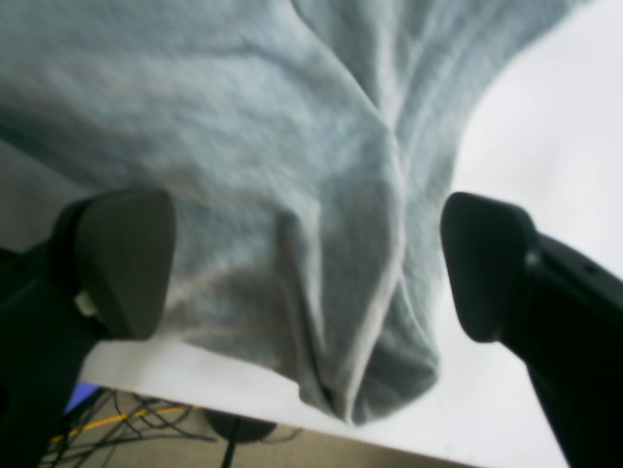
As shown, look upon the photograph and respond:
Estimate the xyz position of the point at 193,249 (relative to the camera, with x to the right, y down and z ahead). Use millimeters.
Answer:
(-44, 6, 132)

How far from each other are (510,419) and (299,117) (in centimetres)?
17.3

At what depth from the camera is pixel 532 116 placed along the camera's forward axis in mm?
157

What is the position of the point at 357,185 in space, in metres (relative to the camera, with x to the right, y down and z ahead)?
(0.018, -0.018, 0.136)

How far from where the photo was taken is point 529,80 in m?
0.155

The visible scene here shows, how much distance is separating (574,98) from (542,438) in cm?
16.3

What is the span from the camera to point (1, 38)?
12.1 cm

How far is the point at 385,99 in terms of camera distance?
13.4cm

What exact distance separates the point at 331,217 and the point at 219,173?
0.045 metres

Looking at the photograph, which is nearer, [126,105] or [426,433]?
[126,105]

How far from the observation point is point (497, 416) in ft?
0.569

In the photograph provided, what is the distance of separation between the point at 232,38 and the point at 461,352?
0.539 ft

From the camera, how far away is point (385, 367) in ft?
0.428

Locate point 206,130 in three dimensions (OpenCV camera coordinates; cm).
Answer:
(-3.8, -3.8, 13.0)

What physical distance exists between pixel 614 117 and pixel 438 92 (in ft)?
0.286

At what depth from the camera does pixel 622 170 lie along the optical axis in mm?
161

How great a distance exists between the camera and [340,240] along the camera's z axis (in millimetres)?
139

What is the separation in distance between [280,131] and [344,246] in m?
0.050

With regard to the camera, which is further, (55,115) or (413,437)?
(413,437)

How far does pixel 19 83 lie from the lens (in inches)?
4.68
